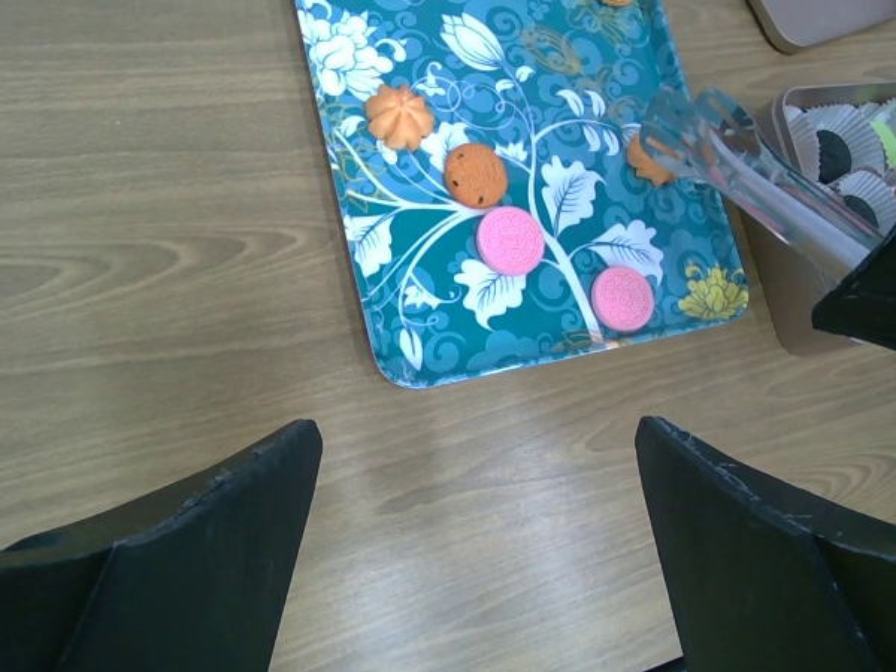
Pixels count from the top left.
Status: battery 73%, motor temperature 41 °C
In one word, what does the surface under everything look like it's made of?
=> Wood
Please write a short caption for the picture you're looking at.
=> Clear tongs handle cookies on a floral tray.
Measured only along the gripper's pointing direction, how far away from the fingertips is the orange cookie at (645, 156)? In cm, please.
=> 28.5 centimetres.
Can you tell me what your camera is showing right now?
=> I see a wooden surface with a patterned tray holding several cookies, clear tongs reaching over it from the right, an open tin with paper cups beside it, and dark gripper fingers at the bottom of the view.
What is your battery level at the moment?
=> My battery is at 73%.
